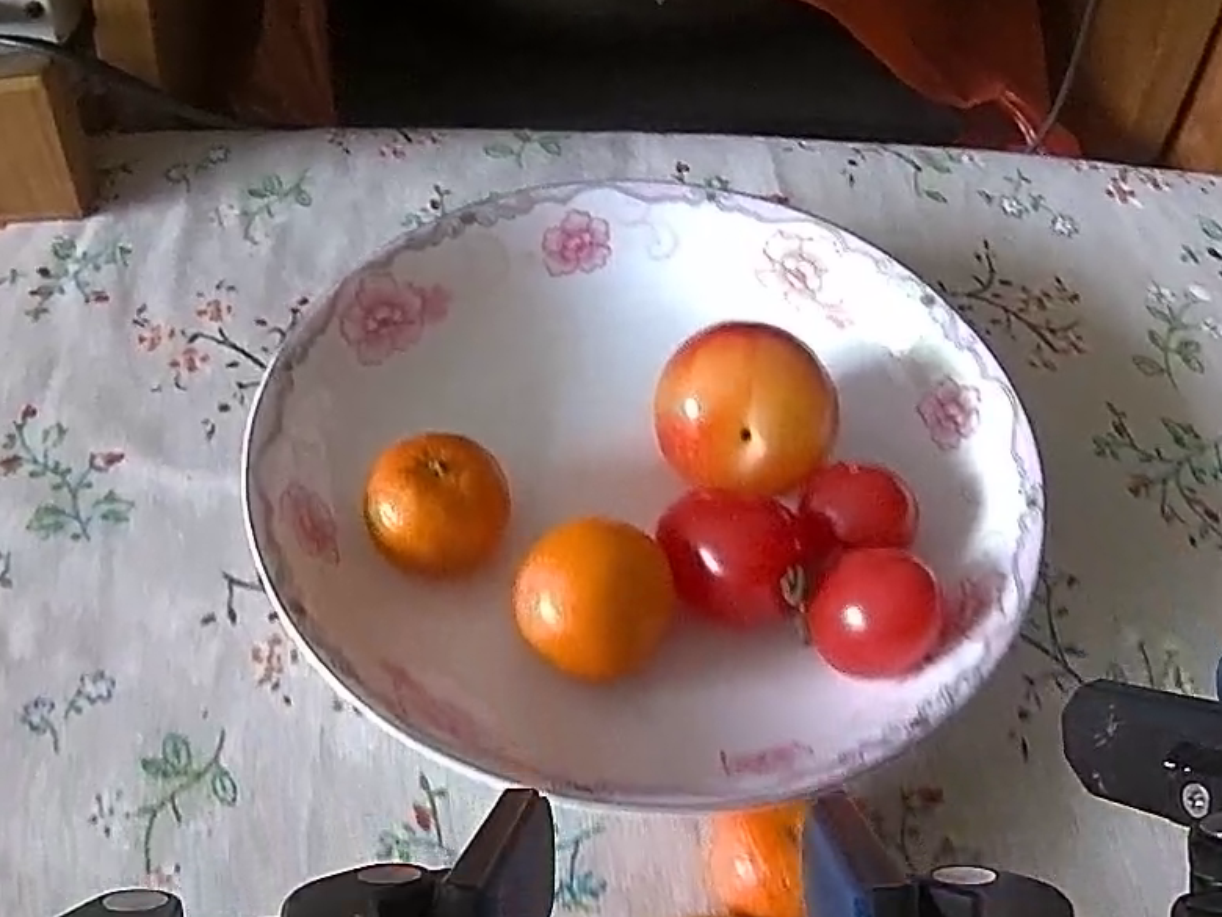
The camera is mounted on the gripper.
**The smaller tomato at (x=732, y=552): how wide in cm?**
2.9 centimeters, roughly.

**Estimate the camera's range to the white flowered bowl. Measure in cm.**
The depth is 31.0 centimeters.

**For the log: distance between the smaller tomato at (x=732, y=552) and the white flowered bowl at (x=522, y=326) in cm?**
About 10.1 centimeters apart.

